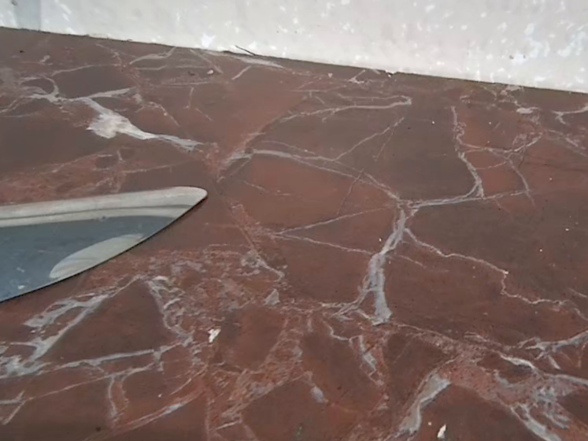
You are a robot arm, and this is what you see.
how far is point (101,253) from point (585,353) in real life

22.3cm.

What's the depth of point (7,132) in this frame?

35.1cm.

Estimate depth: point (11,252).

26.0cm.

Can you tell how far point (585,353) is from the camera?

21.1cm.

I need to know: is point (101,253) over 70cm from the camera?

No.

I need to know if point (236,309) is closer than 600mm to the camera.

Yes.

